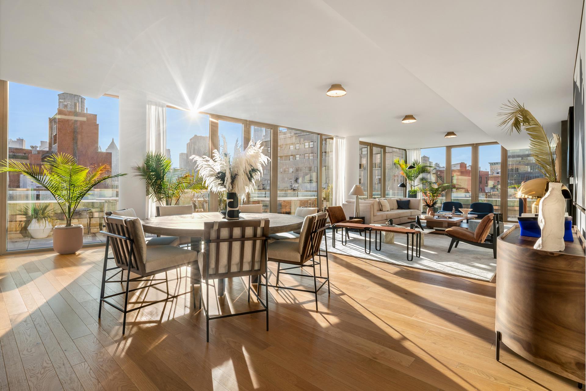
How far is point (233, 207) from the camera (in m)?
3.086
